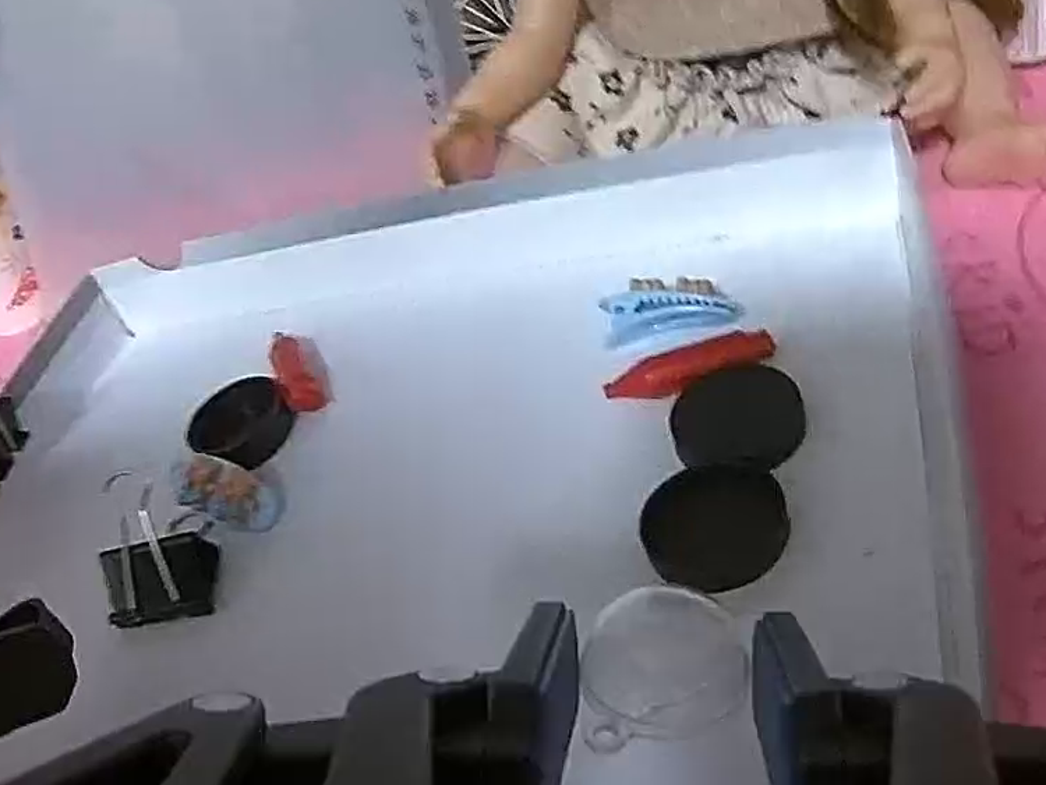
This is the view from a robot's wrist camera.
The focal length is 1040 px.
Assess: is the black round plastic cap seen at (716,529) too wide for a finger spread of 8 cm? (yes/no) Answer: no
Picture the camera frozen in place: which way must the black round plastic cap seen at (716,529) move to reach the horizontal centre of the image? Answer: left
